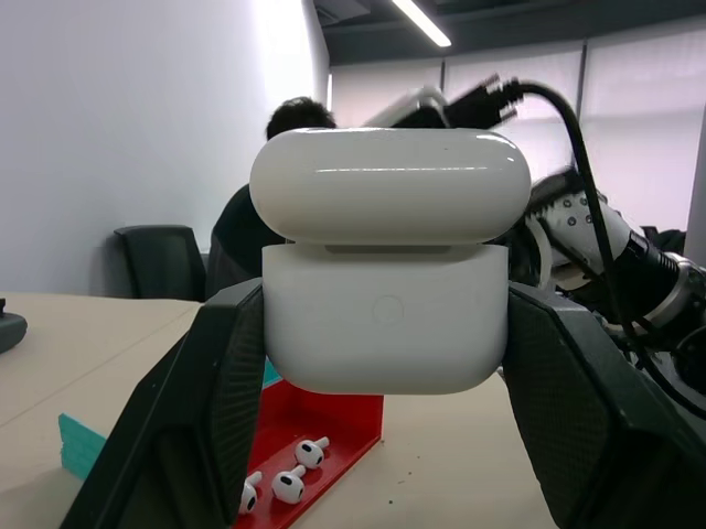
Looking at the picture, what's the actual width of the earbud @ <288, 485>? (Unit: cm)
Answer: approx. 1.8 centimetres
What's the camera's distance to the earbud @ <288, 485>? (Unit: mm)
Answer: approx. 248 millimetres
